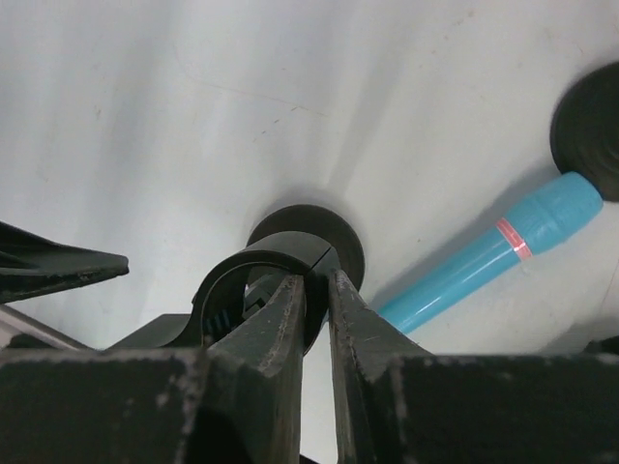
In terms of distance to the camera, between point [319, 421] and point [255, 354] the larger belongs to point [319, 421].
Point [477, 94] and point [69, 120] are 40.0 cm apart.
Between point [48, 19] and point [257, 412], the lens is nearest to point [257, 412].
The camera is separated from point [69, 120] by 43.4 cm.
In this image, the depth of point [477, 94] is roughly 34.2 cm.
